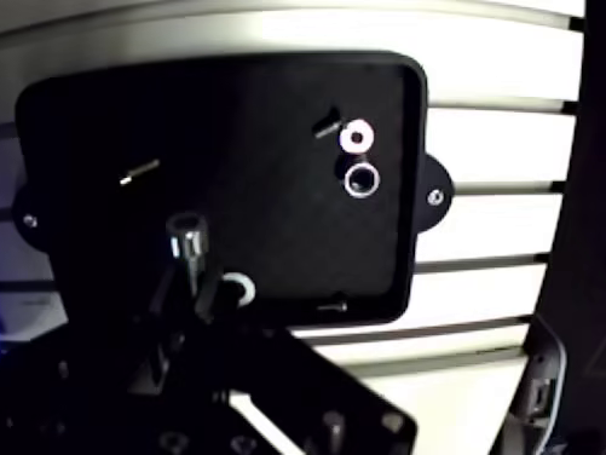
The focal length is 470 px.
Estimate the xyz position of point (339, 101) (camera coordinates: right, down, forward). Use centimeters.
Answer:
(1.8, -6.2, 22.1)

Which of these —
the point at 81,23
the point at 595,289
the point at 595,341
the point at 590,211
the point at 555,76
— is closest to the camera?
the point at 81,23

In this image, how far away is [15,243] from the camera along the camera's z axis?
24.1 cm

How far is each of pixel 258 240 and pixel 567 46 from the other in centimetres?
21.0

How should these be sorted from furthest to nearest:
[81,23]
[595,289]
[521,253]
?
[595,289] > [521,253] > [81,23]

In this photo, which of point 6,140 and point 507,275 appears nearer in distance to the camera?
point 6,140

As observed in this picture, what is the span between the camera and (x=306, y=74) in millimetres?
214

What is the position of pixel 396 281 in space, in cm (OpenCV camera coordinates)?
(5.4, 3.1, 26.6)

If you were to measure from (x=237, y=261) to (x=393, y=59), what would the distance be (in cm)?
13.5

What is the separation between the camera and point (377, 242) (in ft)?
0.845

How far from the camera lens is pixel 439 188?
0.240 meters

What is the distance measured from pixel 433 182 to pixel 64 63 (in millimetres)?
200

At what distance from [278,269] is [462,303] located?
0.406 ft

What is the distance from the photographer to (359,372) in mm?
301

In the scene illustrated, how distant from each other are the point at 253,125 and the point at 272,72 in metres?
0.028

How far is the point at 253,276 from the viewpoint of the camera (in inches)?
10.23

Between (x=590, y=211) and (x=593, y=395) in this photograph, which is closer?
(x=590, y=211)

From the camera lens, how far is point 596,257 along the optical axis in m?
1.432

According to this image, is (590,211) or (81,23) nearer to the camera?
(81,23)

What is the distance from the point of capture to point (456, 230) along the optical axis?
264 mm

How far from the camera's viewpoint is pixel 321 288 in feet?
0.877

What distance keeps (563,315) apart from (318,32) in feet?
5.561

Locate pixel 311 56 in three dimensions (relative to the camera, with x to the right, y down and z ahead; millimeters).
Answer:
(5, -79, 205)
